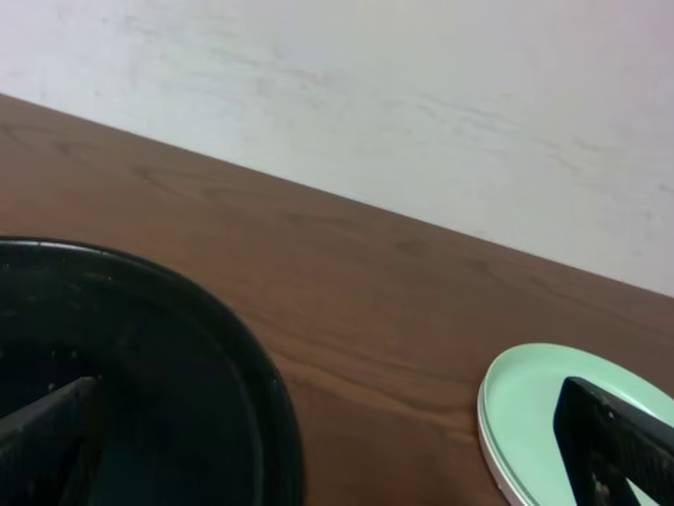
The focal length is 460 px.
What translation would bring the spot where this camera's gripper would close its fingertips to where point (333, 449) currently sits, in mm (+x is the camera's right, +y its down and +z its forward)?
(1, 88, 191)

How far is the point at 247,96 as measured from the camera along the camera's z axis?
580 mm

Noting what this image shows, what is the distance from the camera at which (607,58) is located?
489 millimetres

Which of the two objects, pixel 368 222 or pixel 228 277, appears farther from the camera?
pixel 368 222

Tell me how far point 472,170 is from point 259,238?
27.9cm

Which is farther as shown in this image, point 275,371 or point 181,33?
point 181,33

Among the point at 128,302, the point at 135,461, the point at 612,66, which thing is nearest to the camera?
the point at 135,461

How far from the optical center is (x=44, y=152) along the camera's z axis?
52.6 centimetres

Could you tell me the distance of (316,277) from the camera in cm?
44.2

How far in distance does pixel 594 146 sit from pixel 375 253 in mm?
283

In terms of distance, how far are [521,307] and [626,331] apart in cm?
12.0

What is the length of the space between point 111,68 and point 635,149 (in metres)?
0.661

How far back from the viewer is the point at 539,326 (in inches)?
18.26

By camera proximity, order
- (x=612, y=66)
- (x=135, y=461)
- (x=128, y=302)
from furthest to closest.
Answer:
(x=612, y=66) → (x=128, y=302) → (x=135, y=461)

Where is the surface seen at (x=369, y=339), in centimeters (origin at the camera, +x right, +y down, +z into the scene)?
(2.7, 7.2, 38.3)

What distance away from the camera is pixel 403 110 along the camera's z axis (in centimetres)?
55.2

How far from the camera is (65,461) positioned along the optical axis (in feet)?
0.269

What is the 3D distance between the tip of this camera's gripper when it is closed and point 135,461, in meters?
0.197

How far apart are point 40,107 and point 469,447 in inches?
27.64

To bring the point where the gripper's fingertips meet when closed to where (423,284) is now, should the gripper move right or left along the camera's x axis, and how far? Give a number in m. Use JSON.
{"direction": "right", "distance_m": 0.093}

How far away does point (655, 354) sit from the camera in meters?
0.469

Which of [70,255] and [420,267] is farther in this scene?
[420,267]

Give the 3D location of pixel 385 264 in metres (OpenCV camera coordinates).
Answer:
(0.052, 0.013, 0.495)

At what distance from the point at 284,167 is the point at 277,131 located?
49 millimetres

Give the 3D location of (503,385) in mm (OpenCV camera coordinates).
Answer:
(123, 99, 342)

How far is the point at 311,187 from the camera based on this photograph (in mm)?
620

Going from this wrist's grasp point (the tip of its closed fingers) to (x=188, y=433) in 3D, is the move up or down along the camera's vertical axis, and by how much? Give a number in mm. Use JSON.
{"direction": "down", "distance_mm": 71}
